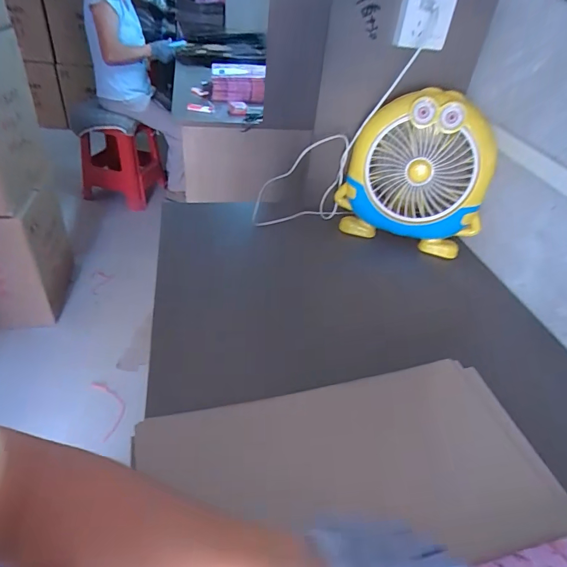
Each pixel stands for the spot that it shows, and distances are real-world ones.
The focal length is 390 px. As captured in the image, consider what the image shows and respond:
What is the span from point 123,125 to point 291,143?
1.14 metres

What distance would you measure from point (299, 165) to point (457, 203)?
0.29 meters

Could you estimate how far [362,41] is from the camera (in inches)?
27.11

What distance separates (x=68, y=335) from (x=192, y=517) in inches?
55.78

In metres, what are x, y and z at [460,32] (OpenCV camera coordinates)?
(0.312, -0.443, 0.695)

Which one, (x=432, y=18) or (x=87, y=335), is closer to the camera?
(x=432, y=18)

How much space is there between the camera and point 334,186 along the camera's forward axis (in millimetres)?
804

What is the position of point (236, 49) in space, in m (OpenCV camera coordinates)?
(-0.246, -1.215, 2.048)

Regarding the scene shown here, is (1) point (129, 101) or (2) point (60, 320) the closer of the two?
(2) point (60, 320)

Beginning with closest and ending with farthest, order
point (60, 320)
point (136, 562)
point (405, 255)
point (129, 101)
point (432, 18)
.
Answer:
point (136, 562) → point (432, 18) → point (405, 255) → point (60, 320) → point (129, 101)

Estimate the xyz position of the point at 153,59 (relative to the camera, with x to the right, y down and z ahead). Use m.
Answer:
(-0.739, -1.274, 2.242)

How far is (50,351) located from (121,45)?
65.22 inches

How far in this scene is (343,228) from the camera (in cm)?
78.6

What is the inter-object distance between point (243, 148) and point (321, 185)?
0.69 m

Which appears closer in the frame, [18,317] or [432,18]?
[432,18]

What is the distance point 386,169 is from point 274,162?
80.6 centimetres

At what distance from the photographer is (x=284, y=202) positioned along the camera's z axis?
33.52 inches

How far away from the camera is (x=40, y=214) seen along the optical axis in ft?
4.64

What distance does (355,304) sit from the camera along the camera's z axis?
2.779 ft

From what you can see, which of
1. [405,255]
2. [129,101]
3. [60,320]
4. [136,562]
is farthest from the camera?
[129,101]

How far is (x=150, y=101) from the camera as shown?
2044 millimetres

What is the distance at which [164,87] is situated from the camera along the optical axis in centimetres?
239.2

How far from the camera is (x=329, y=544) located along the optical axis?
10.17 inches
